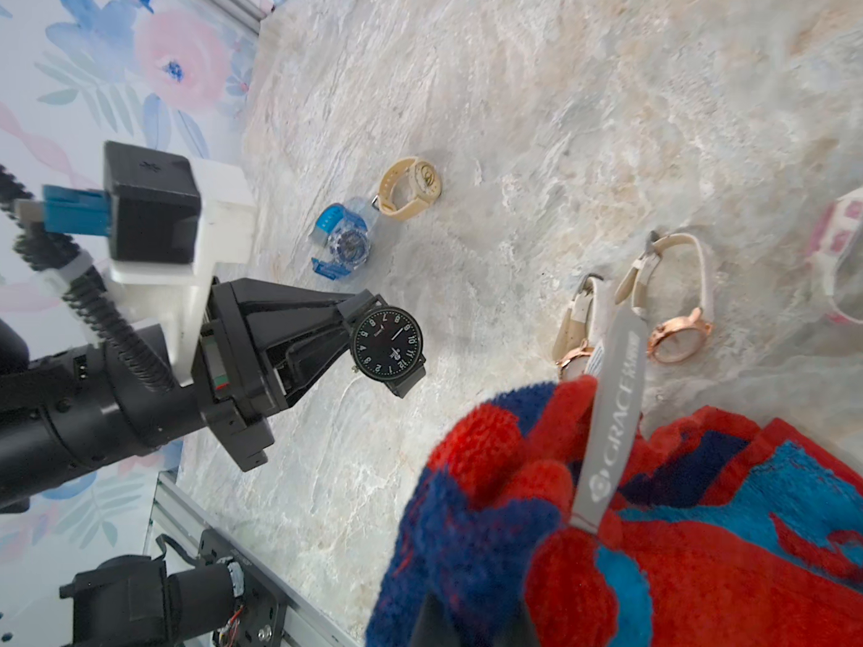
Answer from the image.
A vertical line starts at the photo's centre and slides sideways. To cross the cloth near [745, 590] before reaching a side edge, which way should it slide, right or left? Right
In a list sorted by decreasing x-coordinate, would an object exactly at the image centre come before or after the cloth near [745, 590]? After
